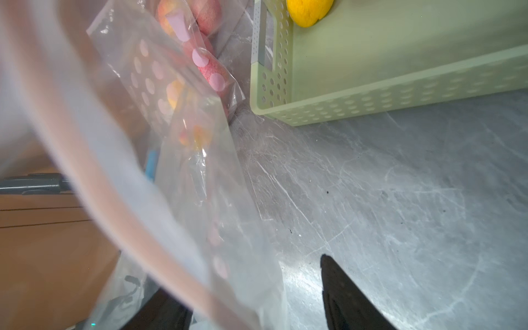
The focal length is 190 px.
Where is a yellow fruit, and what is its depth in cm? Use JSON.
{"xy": [307, 11], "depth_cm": 24.3}
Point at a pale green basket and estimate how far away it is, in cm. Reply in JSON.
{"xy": [387, 55], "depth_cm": 21.1}
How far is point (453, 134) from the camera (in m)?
0.174
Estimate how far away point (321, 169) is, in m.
0.244
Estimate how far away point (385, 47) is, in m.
0.213
